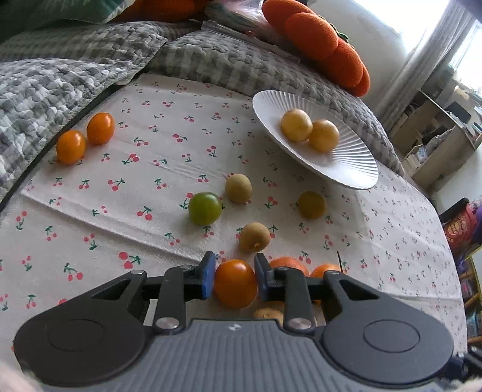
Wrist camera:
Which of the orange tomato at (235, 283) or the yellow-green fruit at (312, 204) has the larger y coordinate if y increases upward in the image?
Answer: the yellow-green fruit
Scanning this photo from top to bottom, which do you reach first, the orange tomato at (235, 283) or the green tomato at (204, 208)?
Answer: the green tomato
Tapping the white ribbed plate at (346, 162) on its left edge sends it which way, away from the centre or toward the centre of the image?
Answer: away from the centre
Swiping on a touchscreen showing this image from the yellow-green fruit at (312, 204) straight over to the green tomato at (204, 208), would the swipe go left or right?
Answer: left
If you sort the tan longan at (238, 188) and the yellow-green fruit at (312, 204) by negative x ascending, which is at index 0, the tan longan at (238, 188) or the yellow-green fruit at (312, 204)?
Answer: the yellow-green fruit
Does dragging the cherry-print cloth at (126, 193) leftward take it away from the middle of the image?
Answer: yes
